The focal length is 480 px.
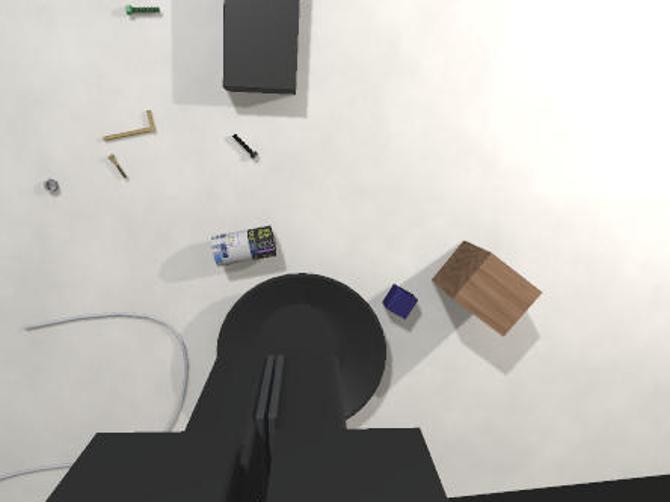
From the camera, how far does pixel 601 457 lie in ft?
1.56

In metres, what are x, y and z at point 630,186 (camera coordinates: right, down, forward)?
(0.246, -0.053, 0.430)

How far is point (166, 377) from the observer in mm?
430

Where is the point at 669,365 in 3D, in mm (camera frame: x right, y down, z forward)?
(304, 106, 462)

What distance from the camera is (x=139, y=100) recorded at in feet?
1.27

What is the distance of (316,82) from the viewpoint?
396 mm

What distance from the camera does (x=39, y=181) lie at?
39.2 cm

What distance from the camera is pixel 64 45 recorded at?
376mm

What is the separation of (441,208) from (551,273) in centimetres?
11.5

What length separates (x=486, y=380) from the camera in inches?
17.80

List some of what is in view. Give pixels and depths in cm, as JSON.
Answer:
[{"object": "bolt", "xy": [252, 153], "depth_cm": 39.5}, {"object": "block", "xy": [399, 302], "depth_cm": 41.2}, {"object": "plate", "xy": [310, 329], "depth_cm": 42.7}, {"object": "hex key", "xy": [136, 131], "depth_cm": 38.8}, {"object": "battery", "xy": [243, 246], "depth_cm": 38.8}, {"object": "box", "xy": [261, 14], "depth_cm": 36.2}]

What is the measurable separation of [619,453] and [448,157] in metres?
0.33

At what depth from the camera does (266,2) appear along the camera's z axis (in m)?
0.36
